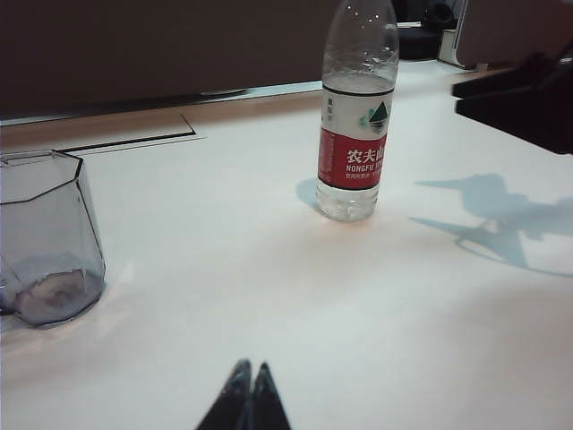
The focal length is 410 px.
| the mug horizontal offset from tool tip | left by 14.6 centimetres |
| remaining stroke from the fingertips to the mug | 14.6 centimetres |
